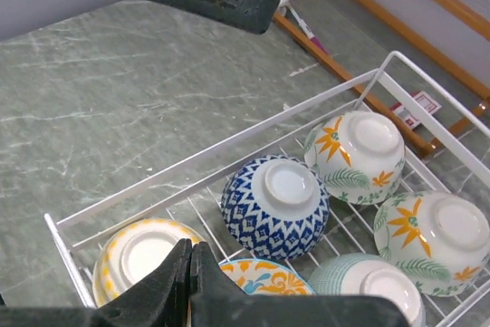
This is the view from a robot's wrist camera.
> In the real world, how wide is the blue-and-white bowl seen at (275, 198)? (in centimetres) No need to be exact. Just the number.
11
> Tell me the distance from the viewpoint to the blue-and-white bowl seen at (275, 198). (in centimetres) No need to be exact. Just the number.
33
